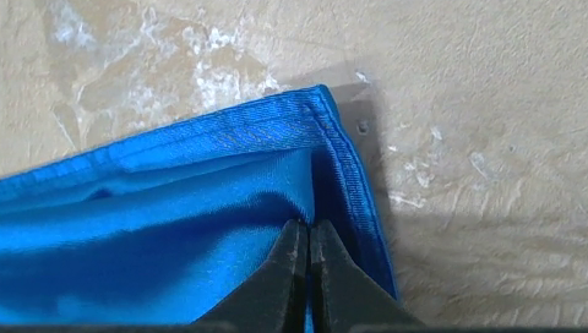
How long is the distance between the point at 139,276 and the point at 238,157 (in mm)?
59

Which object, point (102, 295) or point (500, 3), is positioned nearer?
point (500, 3)

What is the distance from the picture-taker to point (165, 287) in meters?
0.182

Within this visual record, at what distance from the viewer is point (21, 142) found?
219 mm

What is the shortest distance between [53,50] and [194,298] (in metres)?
0.110

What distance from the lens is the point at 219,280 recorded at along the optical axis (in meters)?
0.170

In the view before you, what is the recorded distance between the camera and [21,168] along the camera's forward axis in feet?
0.721

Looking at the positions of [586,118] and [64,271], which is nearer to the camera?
[586,118]

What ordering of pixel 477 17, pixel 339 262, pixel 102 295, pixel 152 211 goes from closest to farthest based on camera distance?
pixel 339 262 → pixel 477 17 → pixel 152 211 → pixel 102 295

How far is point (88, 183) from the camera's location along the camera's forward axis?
0.199 meters

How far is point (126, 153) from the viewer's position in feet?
0.617

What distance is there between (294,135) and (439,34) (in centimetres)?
4.9

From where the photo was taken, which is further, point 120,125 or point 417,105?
point 120,125

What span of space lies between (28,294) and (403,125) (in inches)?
6.52

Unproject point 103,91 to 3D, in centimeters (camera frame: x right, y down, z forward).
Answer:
(-6.9, -2.7, 19.5)

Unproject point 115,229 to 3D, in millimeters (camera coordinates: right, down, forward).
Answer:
(-61, 22, 184)

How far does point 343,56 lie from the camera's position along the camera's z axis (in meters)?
0.148

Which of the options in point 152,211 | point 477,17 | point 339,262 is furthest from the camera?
point 152,211

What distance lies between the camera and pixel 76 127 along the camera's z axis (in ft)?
0.665

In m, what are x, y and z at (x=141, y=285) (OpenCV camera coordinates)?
(-0.053, 0.042, 0.187)

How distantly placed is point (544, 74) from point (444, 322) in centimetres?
6.7

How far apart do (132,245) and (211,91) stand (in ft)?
0.196

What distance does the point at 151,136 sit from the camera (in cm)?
18.1
